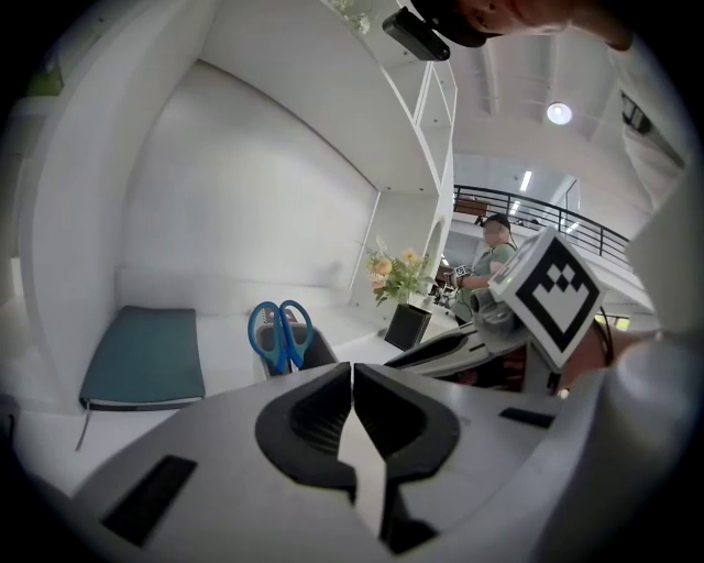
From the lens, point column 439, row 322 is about 38.4 in away.
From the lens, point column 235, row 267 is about 13.2 in away.
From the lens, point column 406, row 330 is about 17.8 in away.
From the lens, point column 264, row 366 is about 5.6 in away.
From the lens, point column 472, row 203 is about 141.4 in away.
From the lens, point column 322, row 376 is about 3.2 in away.
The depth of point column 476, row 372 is 3.7 in.
